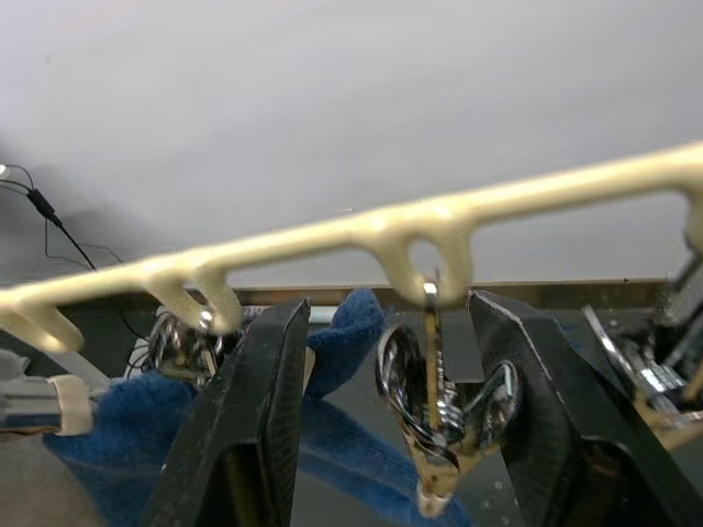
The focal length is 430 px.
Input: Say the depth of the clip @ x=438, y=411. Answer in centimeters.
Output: 8.5 centimeters.
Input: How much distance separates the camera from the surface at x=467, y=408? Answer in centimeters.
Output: 8.2 centimeters.
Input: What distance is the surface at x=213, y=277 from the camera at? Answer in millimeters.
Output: 87 millimeters.
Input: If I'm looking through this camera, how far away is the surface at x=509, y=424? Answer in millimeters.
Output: 75 millimeters.
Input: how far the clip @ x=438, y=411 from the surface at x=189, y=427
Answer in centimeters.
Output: 4.7 centimeters.
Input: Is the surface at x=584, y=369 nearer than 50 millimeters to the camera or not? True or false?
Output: False.
